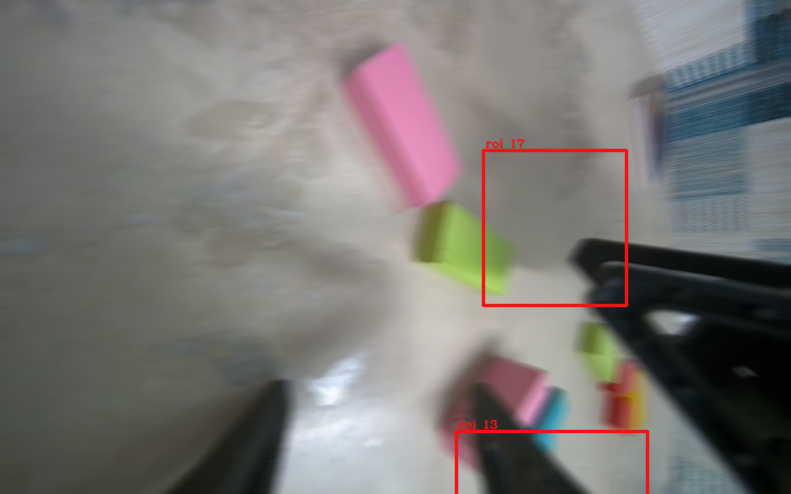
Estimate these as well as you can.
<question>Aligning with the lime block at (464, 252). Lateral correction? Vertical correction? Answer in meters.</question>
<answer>Right 0.038m, up 0.025m</answer>
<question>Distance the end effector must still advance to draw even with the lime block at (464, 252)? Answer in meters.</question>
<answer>Approx. 0.051m</answer>
